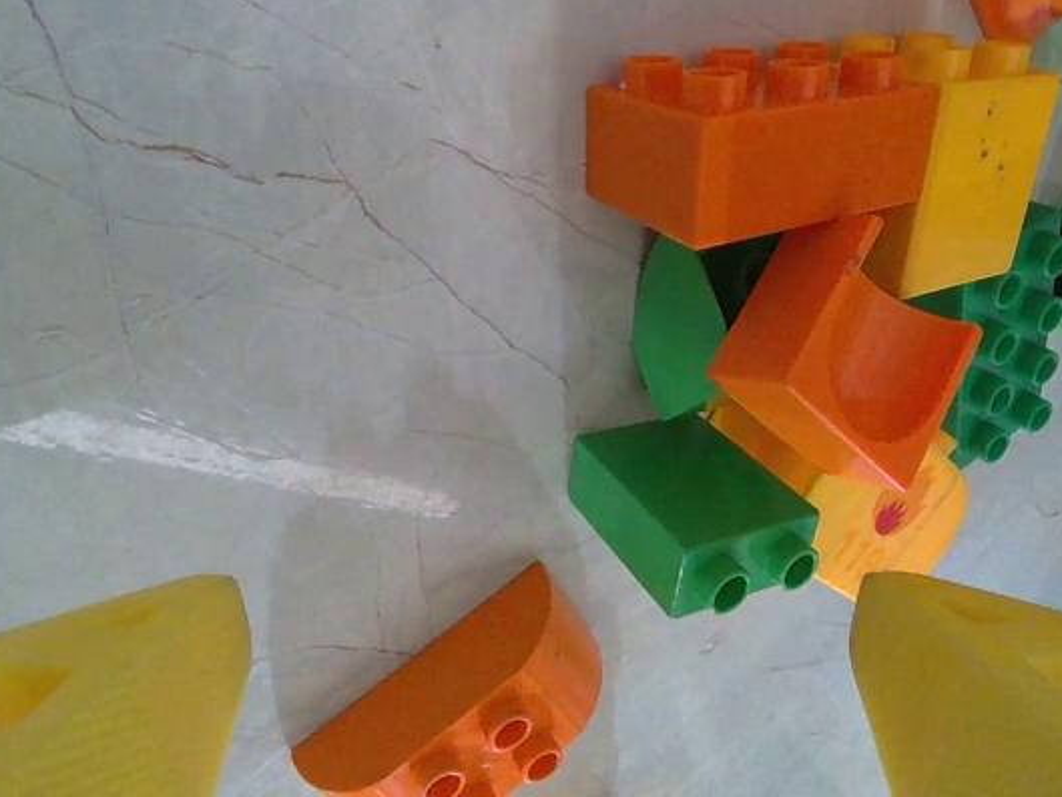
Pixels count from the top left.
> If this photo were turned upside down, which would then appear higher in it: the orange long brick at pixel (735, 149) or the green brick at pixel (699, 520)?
The green brick
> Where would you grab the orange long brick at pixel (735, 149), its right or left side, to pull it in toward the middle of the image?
Left
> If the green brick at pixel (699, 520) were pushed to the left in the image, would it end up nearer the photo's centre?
Yes
